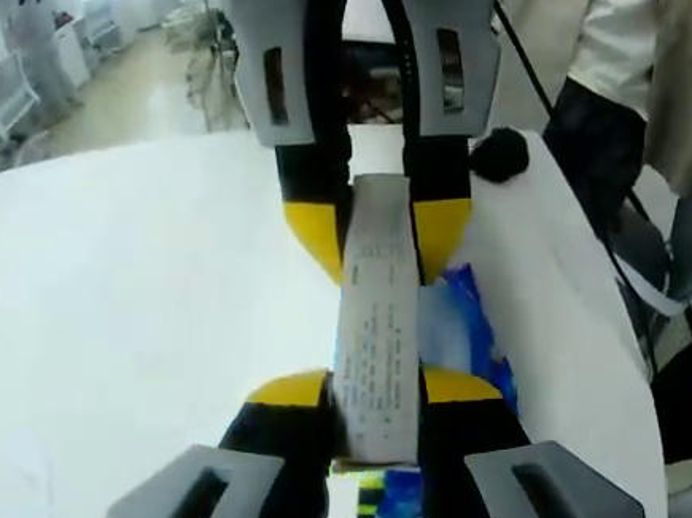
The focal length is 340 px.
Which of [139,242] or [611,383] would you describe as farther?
[139,242]

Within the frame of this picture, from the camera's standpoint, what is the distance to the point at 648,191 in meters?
1.21

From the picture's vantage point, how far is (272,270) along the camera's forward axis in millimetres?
293

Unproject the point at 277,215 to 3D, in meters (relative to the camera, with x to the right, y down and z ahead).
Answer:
(-0.069, -0.043, 0.329)

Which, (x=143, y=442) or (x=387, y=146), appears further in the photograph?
(x=387, y=146)

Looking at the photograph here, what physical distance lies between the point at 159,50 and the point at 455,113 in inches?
150.69

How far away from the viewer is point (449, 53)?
0.260 feet

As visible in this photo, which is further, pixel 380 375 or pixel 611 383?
pixel 611 383

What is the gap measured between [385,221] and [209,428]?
0.674 ft

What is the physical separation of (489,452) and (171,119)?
2.24m

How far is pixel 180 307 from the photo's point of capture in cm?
27.4

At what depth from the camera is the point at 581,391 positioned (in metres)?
0.21

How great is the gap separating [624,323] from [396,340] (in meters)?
0.28

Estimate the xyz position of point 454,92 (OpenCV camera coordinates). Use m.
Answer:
(0.032, -0.049, 0.087)

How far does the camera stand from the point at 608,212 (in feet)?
1.46

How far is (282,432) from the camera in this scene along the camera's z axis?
7.2 cm

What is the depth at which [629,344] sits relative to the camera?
22.6cm
